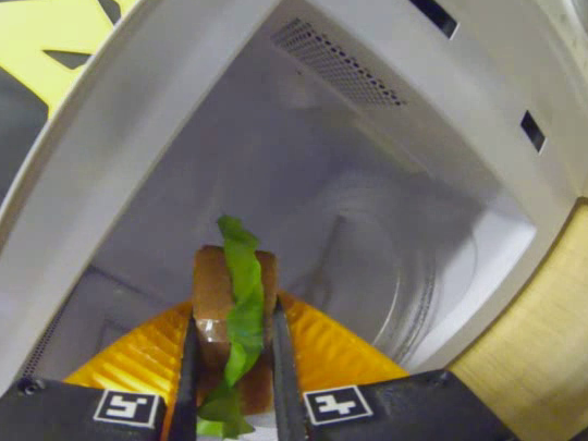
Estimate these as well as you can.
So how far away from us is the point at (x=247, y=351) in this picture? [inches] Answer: 4.2 inches
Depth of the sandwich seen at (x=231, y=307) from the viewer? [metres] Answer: 0.115 metres
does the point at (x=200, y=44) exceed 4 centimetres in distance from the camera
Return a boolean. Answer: True
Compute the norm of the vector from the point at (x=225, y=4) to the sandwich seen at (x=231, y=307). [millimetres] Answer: 105 millimetres
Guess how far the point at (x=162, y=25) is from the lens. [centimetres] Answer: 6.6 centimetres
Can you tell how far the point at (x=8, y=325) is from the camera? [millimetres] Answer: 83 millimetres
